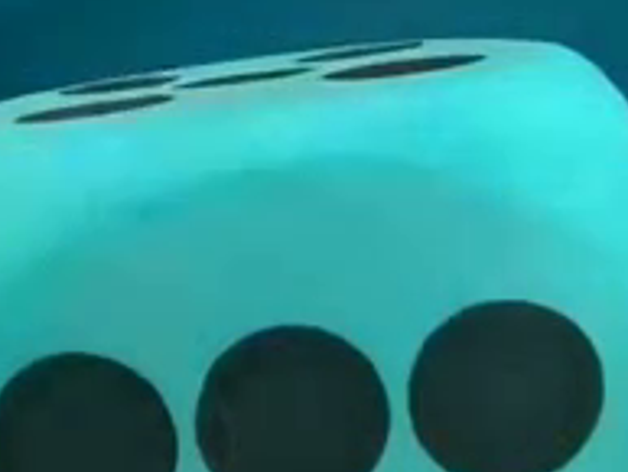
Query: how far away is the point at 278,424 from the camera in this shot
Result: 9.2 cm
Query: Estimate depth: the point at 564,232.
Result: 9.2 cm
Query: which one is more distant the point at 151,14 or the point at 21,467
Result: The point at 151,14
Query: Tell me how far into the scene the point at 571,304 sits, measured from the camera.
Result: 9.3 cm
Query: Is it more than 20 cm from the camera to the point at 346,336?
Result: Nope
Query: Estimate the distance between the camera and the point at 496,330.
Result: 9.2 cm
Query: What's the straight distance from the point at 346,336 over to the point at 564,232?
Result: 2.0 cm
